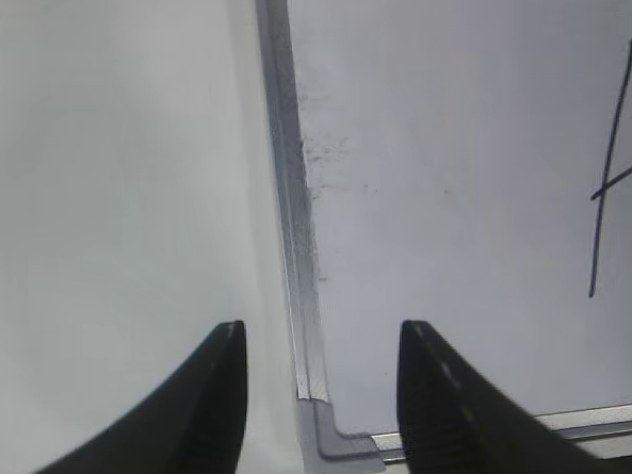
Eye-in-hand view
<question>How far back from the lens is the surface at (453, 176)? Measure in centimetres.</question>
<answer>about 31.1 centimeters</answer>
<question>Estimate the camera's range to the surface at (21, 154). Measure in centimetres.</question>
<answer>about 29.9 centimeters</answer>
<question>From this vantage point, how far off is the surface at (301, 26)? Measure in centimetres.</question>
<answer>about 29.2 centimeters</answer>
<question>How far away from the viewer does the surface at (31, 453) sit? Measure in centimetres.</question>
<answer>about 32.9 centimeters</answer>
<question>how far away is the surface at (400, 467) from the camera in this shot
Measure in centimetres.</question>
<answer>about 34.0 centimeters</answer>
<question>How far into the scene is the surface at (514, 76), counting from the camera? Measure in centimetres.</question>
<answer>about 30.3 centimeters</answer>
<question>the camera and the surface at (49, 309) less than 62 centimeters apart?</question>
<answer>yes</answer>
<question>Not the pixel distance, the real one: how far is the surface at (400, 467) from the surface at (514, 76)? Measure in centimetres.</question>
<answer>about 25.0 centimeters</answer>
